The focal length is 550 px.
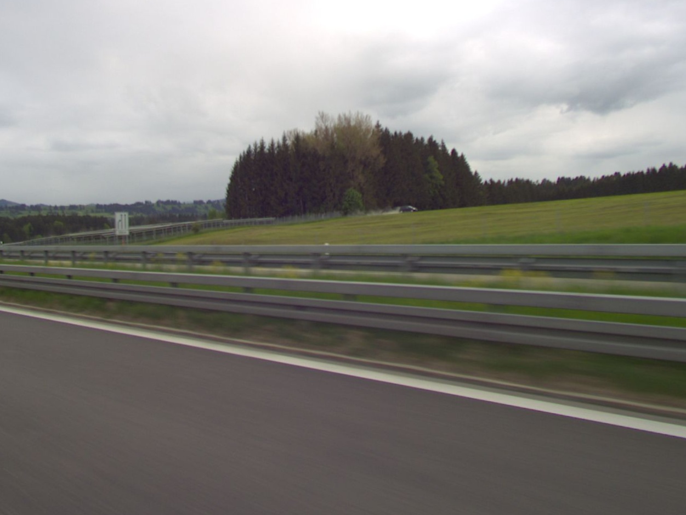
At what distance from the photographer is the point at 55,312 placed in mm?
11158

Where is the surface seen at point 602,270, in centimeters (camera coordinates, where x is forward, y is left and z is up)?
(846, -374, -17)

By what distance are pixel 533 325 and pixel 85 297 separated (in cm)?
905

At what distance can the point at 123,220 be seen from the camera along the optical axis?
47055 mm

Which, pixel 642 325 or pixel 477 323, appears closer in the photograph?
pixel 642 325

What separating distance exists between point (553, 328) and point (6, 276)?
524 inches

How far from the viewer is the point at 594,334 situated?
18.7ft

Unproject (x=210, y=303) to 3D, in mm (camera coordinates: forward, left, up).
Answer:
(8800, 2174, -727)

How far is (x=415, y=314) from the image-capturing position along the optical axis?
675cm

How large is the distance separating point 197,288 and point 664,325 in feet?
25.1

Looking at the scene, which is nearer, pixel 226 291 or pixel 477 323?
pixel 477 323

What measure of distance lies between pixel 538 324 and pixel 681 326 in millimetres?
1223

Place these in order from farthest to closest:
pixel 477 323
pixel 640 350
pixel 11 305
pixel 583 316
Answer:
pixel 11 305
pixel 583 316
pixel 477 323
pixel 640 350

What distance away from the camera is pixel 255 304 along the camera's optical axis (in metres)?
8.34

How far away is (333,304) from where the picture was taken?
7.43 m

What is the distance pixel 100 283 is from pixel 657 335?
31.2 feet

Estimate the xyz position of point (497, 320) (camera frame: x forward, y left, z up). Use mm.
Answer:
(6198, -1651, -657)

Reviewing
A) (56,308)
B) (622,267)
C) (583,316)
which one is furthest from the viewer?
(56,308)

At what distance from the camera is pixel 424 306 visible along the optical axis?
6667 millimetres

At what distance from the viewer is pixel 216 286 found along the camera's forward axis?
10102 millimetres

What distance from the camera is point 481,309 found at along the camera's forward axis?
6.28m

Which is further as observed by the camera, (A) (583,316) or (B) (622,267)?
(B) (622,267)

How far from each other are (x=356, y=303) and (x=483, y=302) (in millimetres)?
1573
